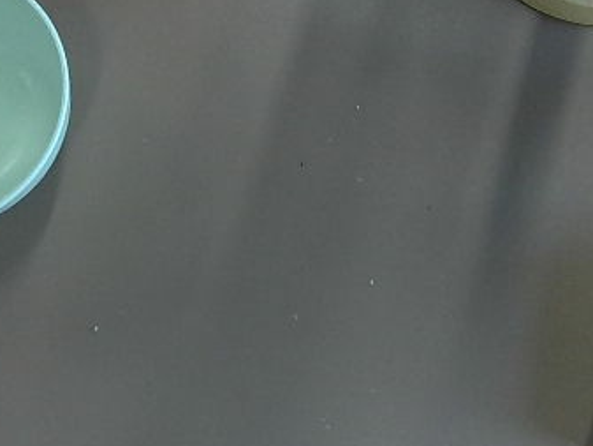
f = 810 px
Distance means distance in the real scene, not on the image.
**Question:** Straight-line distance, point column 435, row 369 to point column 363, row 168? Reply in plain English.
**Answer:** Just about 10.7 cm.

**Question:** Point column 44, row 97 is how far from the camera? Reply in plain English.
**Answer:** About 42.7 cm.

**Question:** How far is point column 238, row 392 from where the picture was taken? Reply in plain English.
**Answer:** Roughly 41.4 cm.

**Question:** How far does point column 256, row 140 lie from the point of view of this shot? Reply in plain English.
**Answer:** About 43.3 cm.

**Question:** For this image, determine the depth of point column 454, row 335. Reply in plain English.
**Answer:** Estimated at 42.0 cm.

